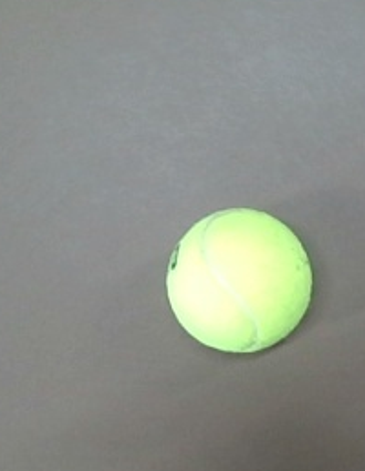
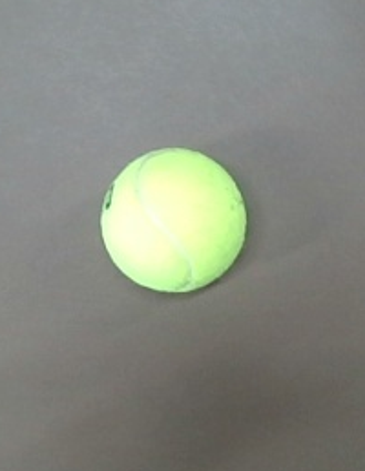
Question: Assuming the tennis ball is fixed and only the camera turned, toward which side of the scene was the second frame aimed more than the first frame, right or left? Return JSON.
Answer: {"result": "right"}

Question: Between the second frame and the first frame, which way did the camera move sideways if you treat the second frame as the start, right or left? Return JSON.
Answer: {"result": "left"}

